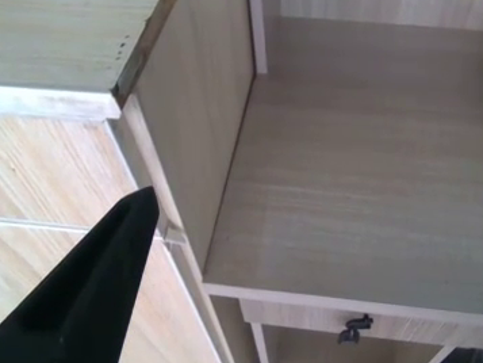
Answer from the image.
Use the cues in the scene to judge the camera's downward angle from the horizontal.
Around 51°.
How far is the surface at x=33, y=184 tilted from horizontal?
Around 89°.
